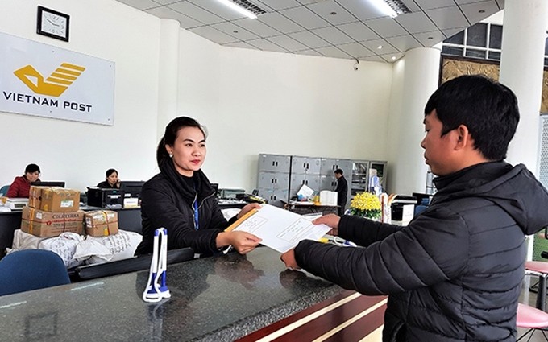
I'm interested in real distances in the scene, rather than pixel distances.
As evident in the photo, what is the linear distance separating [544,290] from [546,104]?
6753 mm

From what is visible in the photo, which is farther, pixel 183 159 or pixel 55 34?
pixel 55 34

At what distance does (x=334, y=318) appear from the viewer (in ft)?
4.92

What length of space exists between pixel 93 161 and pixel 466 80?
254 inches

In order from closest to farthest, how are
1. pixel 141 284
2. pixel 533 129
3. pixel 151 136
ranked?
pixel 141 284 → pixel 533 129 → pixel 151 136

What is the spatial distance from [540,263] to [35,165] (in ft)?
19.3

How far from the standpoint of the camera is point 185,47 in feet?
26.5

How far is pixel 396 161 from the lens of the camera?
9359mm

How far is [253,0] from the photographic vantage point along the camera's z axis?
648 centimetres

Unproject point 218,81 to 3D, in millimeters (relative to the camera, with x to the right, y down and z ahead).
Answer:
(-1222, -1980, 8992)

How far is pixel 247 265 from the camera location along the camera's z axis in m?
1.46

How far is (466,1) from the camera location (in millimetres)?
6148

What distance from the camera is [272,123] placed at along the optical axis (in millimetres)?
9578

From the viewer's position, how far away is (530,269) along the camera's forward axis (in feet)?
11.3

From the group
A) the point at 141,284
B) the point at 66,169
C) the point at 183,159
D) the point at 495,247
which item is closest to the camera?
the point at 495,247

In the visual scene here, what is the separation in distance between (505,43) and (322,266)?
5.41 meters

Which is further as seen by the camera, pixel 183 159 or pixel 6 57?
pixel 6 57

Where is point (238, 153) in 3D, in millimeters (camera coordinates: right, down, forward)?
(-802, -406, 9297)

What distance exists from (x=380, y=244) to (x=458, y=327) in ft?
0.87

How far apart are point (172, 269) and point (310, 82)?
8.81 m

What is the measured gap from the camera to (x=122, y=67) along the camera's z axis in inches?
270

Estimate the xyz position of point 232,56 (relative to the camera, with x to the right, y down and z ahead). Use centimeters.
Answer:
(-93, -258, 915)

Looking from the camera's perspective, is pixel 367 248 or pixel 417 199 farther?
pixel 417 199
